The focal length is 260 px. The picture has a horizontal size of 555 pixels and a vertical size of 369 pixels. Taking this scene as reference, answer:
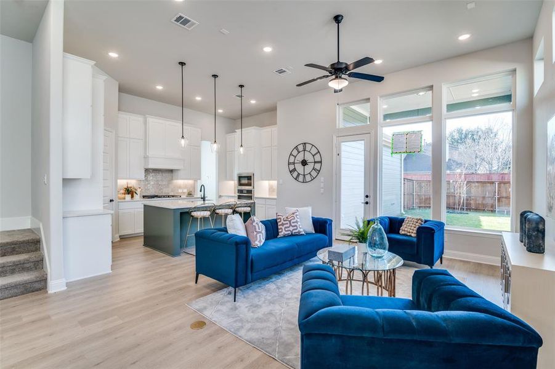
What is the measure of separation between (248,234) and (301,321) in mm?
2369

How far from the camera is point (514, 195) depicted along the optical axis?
408 centimetres

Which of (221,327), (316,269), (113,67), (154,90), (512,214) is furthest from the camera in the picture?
(154,90)

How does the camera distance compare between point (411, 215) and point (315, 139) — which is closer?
point (411, 215)

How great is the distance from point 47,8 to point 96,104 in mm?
1221

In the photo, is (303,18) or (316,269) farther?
(303,18)

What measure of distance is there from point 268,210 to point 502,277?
17.7 ft

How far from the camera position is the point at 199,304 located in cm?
285

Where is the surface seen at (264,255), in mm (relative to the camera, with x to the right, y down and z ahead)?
(-158, 870, 3203)

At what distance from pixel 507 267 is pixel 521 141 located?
2714 mm

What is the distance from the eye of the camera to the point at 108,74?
17.5ft

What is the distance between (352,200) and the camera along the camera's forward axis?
18.9 feet

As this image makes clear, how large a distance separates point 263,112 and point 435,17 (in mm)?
5473

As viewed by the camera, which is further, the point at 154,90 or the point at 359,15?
the point at 154,90

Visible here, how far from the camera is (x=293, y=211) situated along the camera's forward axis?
173 inches

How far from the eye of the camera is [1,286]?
2924mm

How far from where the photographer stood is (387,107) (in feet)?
17.7

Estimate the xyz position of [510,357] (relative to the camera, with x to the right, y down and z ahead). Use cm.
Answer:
(94, 70, 106)

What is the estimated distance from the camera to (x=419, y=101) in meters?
5.05

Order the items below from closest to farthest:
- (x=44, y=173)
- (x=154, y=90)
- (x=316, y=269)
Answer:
(x=316, y=269)
(x=44, y=173)
(x=154, y=90)

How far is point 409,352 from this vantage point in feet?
3.65

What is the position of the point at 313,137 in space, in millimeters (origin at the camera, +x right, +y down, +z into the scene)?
(882, -1144, 6359)

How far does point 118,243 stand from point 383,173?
5.71m
